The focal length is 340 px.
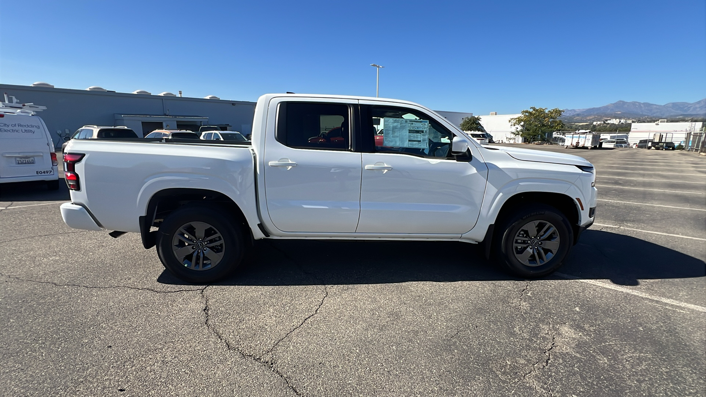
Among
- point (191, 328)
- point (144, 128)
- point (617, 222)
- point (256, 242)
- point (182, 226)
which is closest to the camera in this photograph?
point (191, 328)

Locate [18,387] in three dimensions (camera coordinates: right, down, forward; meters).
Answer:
(-2.10, 1.19, 2.15)

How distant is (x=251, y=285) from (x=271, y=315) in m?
0.68

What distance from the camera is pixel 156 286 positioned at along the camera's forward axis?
3.56 metres

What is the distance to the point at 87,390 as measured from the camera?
2.13 m

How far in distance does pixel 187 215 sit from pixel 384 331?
7.40 feet

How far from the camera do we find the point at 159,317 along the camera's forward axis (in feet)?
9.72

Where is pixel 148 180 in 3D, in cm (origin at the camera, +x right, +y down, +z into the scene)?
(-204, -18, 340)

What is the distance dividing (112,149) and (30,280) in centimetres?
173

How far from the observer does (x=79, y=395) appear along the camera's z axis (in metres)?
2.09

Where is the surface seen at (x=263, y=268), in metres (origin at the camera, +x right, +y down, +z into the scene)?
(-1.06, 0.83, 4.04)

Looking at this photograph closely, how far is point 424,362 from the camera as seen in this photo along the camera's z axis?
2.46 meters

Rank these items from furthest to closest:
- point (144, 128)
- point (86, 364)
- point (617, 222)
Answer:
point (144, 128) → point (617, 222) → point (86, 364)

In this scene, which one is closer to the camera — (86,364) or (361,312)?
(86,364)

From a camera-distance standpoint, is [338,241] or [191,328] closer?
[191,328]

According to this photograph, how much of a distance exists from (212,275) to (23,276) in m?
2.12

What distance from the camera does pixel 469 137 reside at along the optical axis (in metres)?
3.77

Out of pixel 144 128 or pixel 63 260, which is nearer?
pixel 63 260

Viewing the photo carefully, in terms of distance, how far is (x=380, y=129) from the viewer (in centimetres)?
373

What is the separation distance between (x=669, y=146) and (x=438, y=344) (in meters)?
62.0

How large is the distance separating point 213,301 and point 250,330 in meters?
0.69

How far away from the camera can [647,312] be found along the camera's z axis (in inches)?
124

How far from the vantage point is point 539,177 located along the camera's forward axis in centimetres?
366
